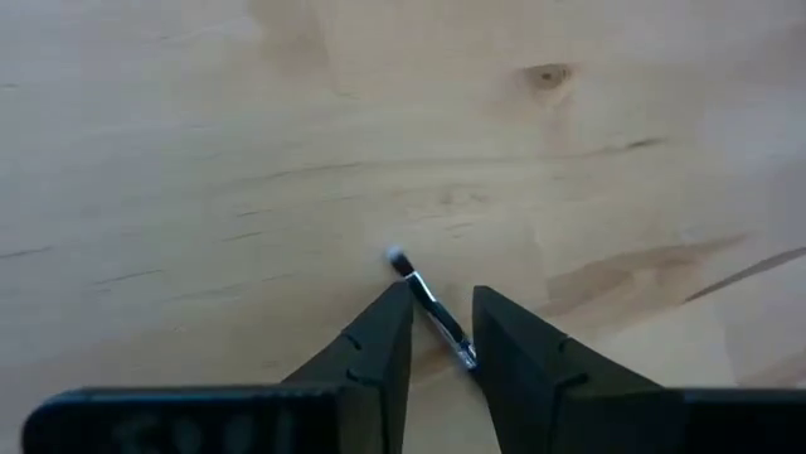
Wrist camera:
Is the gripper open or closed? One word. Open
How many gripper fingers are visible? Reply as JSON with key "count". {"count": 2}
Please give the three-axis offset from the jaws to the thin dark stick at pixel (428, 303). I need it in centimetres. 0.4 cm left, 0.1 cm down and 0.1 cm forward
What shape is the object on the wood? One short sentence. It is long, thin and straight.
